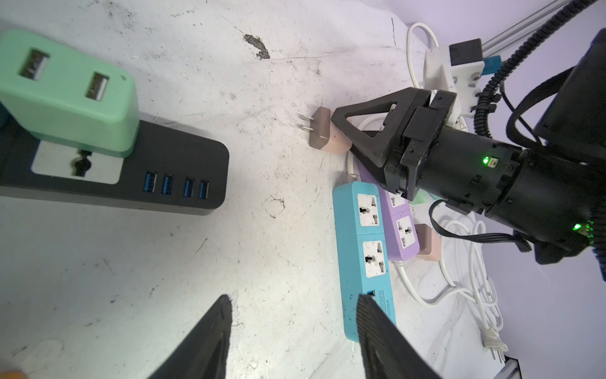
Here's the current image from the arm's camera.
the mint-green charger near (65, 88) left/right from fingers: 9.0 centimeters to the left
planar end effector move to the black strip near (131, 177): 9.8 centimeters to the left, then 3.6 centimeters up
lateral correction for the purple socket strip near (405, 230): 14.3 centimeters to the right
camera range to the mint-green charger near (65, 88): 8.3 centimeters
remaining end effector advance to the black strip near (131, 177): 5.5 centimeters
fingertips to the purple socket strip near (405, 230) along approach axis: 16.3 centimeters
